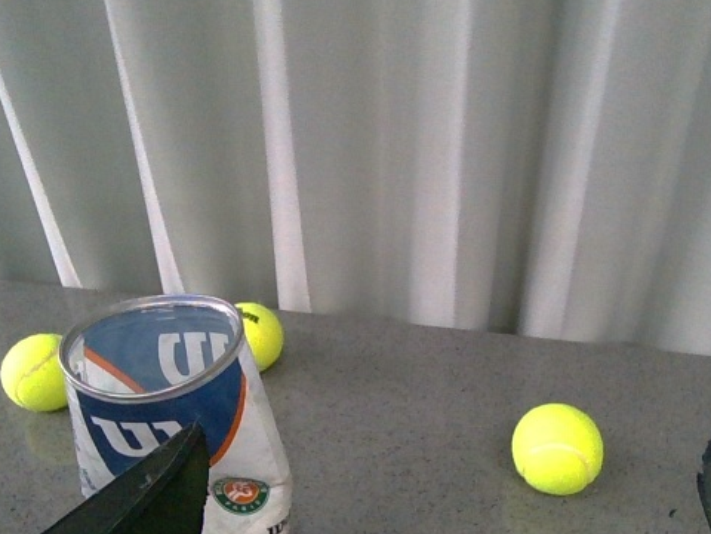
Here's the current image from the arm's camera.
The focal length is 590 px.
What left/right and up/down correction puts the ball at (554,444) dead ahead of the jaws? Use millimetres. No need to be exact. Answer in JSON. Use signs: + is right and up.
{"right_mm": 106, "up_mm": -227}

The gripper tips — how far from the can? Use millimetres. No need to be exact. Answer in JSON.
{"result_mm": 177}

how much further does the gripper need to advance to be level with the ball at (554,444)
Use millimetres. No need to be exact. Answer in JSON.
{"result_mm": 246}

